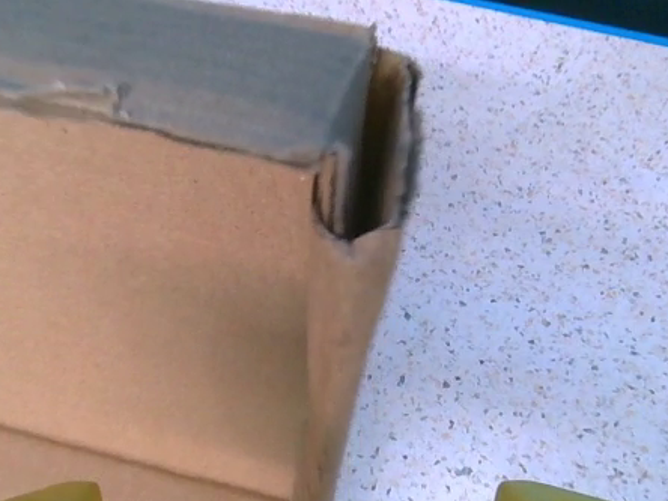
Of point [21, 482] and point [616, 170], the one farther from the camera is point [616, 170].
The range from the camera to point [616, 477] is 0.26 m.
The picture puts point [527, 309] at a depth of 0.29 m.
